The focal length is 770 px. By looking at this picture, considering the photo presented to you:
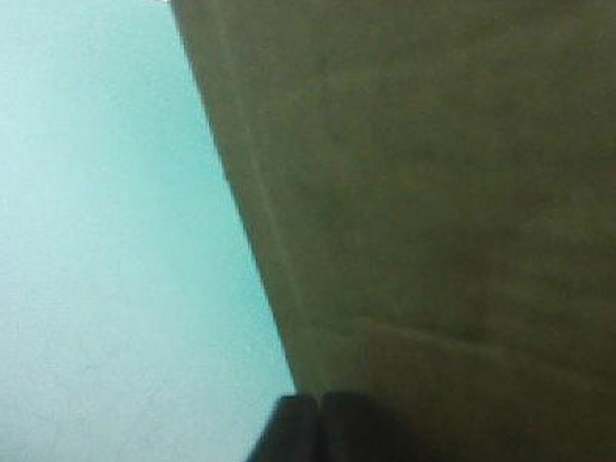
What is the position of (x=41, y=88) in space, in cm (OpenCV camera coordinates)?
(-19.8, -10.6, 58.1)

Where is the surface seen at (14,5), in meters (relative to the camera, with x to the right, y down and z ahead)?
(-0.233, -0.179, 0.623)

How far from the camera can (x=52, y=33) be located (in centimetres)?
63.8

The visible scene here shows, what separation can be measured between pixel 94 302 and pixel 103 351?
1.42 inches

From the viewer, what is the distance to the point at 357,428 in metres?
0.10

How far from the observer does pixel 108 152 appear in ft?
1.94

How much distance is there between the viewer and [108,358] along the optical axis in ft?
1.50

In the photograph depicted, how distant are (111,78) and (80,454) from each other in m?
0.36

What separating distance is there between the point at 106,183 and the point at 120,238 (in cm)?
5.2

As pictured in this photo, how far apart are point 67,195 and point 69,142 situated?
2.26 inches

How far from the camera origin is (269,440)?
0.324ft

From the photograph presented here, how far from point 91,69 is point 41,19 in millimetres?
55

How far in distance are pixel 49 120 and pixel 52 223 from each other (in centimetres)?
10.3

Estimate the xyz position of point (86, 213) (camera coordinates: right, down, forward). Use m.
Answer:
(-0.150, -0.012, 0.527)

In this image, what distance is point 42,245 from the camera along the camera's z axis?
1.572ft

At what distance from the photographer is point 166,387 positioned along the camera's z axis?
1.556 ft

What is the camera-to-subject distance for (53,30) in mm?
642

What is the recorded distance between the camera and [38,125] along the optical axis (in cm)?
55.2
